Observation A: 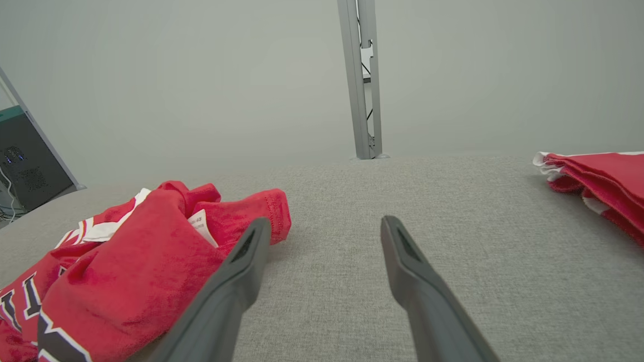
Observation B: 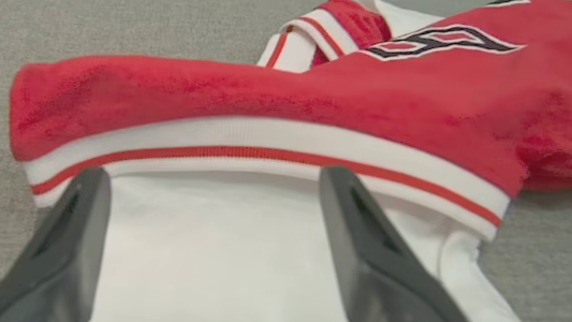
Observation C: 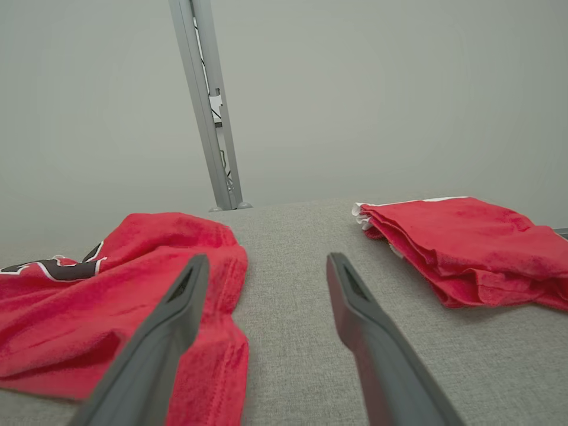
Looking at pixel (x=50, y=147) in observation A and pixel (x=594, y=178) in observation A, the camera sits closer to pixel (x=594, y=178) in observation A.
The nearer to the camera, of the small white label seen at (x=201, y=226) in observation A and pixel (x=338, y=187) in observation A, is the small white label seen at (x=201, y=226) in observation A.
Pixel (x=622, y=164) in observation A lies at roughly 23 centimetres from the camera.
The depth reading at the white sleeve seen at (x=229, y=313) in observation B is 15 centimetres.
